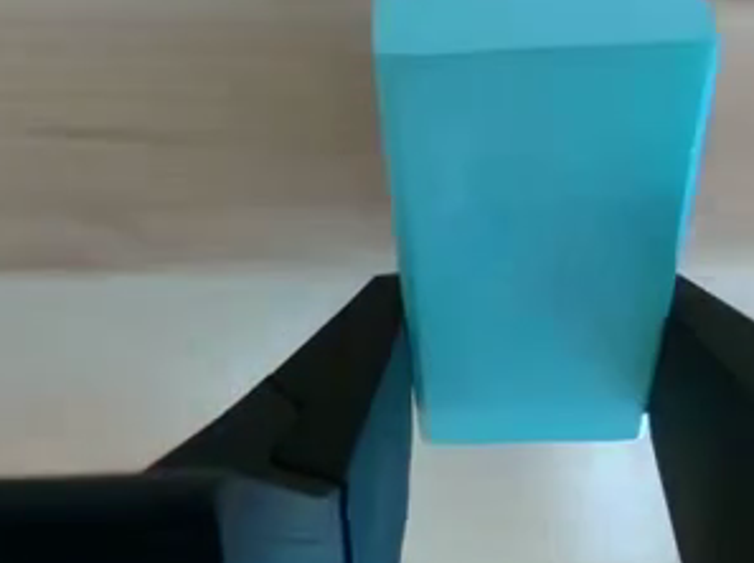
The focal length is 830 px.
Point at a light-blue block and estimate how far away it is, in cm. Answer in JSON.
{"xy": [542, 62], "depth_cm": 6.7}
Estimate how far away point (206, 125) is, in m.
0.11
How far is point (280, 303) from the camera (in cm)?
12.9
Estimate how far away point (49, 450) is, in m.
0.14
